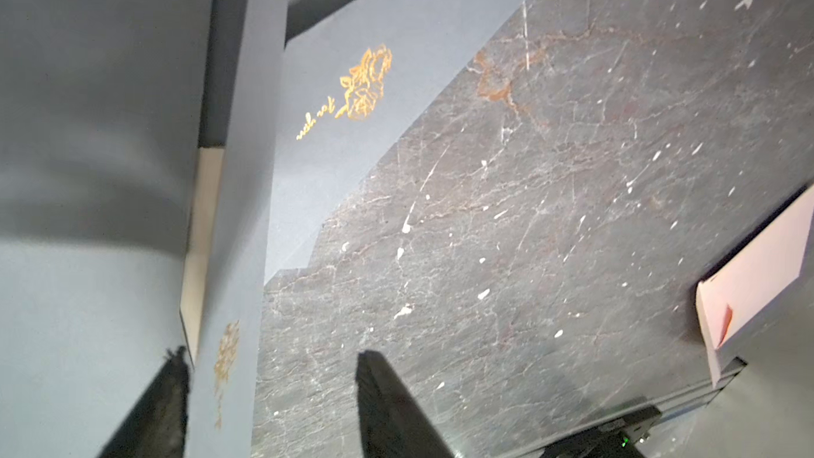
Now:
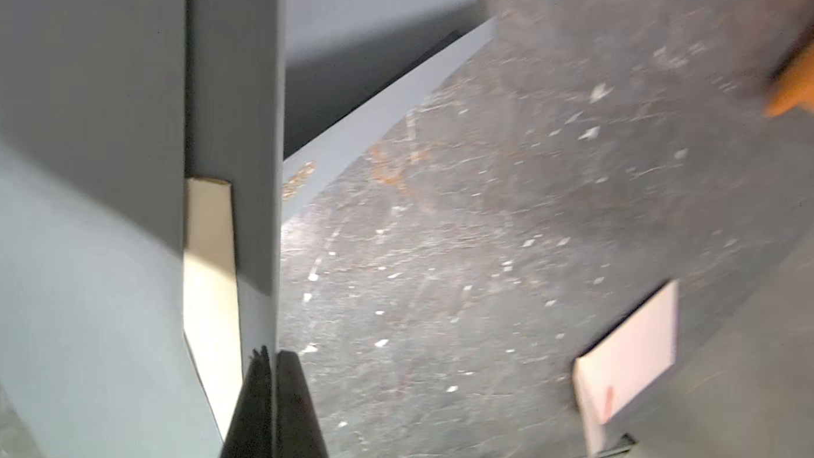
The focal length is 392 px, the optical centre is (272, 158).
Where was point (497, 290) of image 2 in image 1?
[615, 217]
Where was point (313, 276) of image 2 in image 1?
[407, 227]
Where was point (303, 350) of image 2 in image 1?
[397, 313]
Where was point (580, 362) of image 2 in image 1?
[700, 287]
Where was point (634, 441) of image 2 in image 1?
[745, 362]
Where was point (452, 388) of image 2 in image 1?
[558, 333]
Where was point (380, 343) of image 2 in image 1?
[482, 294]
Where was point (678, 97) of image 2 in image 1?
out of view
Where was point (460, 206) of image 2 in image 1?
[580, 118]
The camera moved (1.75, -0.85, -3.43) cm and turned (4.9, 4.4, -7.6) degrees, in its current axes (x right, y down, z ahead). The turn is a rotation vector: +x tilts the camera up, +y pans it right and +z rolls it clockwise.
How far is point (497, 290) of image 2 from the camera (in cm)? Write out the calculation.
Same point in image 1: (615, 217)
Lens distortion: small
With the camera's turn undone = (615, 217) rotated by (-4.9, -4.4, 7.6) degrees = (559, 289)
Shift in x = 559 − 497 = 62 px
Pixels from centre = 559 − 272 = 287 px
Depth = (focal length × move right − pixels from centre × move ahead) / shift = (392 × 1.75 − 287 × (-3.43)) / 62 = (686 − (-984.41)) / 62 = 1670.41 / 62 = 26.9 cm
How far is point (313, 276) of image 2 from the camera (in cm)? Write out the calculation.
Same point in image 1: (407, 227)
Lens distortion: small
With the camera's turn undone = (407, 227) rotated by (-4.9, -4.4, 7.6) degrees = (364, 276)
Shift in x = 364 − 313 = 51 px
Pixels from centre = 364 − 272 = 92 px
Depth = (focal length × move right − pixels from centre × move ahead) / shift = (392 × 1.75 − 92 × (-3.43)) / 51 = (686 − (-315.56)) / 51 = 1001.56 / 51 = 19.6 cm
